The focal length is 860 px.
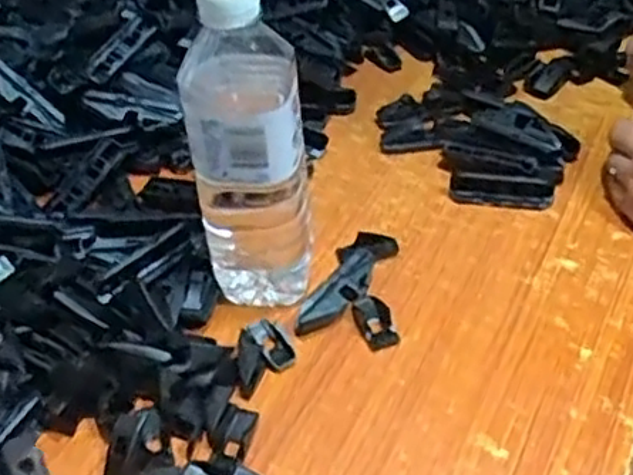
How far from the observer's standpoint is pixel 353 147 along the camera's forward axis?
2.245 feet

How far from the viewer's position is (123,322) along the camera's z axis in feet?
1.732

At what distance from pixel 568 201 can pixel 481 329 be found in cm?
14.2

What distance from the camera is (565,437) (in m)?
0.468

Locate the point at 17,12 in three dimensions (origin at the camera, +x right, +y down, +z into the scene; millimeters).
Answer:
(-258, -195, 754)

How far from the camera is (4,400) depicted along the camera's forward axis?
0.485 metres

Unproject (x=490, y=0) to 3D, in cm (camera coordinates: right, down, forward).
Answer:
(16.3, -22.2, 79.3)

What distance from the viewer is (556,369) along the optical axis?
0.504 meters

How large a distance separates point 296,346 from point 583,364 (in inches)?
6.84

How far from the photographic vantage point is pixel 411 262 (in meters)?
0.581

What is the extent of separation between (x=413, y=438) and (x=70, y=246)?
0.876ft

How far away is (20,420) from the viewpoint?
483mm

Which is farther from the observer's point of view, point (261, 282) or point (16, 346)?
point (261, 282)

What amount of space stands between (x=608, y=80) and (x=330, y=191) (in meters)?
0.278

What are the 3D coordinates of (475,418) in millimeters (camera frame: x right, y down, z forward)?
(90, 102, 480)

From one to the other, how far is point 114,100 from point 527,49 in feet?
1.184

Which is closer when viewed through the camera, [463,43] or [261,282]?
[261,282]

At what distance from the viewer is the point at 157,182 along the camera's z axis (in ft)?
2.102

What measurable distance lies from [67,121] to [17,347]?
0.758 feet

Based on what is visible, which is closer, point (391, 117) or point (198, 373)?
point (198, 373)

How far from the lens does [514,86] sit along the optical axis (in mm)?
737

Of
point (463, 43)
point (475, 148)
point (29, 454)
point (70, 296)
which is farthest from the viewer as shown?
point (463, 43)

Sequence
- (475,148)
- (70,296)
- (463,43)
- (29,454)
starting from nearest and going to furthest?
(29,454) < (70,296) < (475,148) < (463,43)
